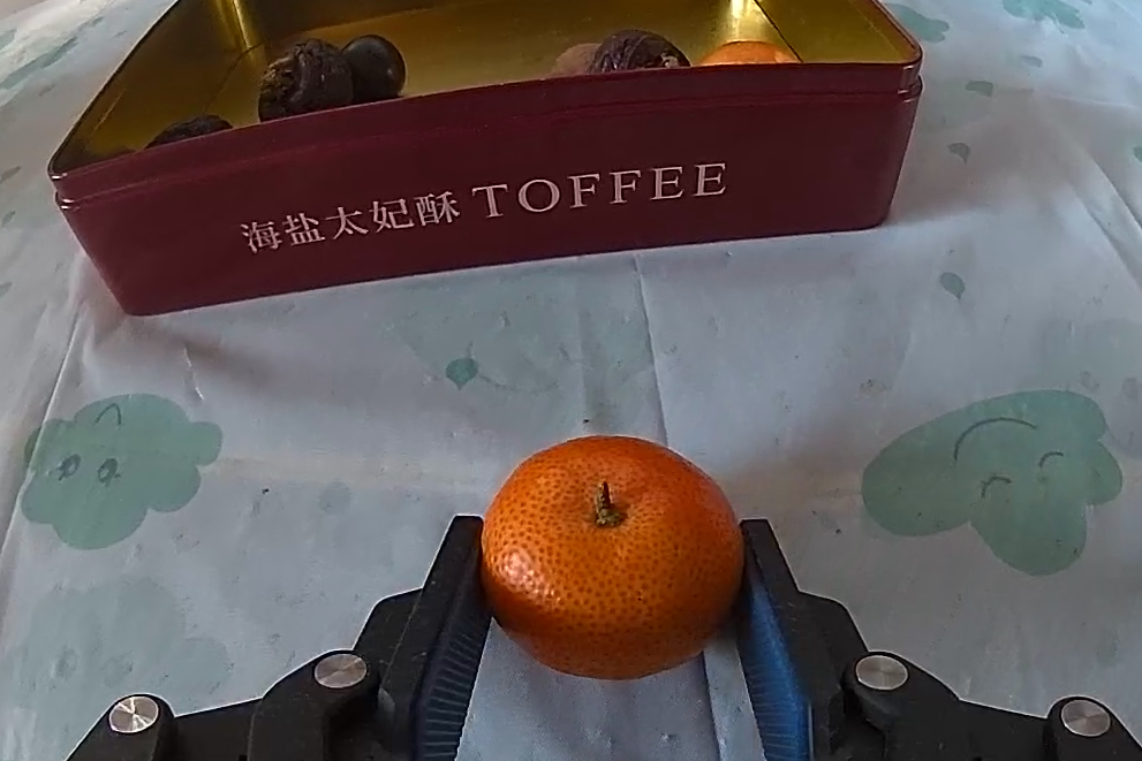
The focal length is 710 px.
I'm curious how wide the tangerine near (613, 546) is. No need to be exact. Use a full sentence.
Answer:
To fit around the tangerine near (613, 546), the fingers should spread 0.04 meters.
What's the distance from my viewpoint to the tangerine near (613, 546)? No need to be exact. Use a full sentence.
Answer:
The camera is separated from the tangerine near (613, 546) by 0.10 meters.
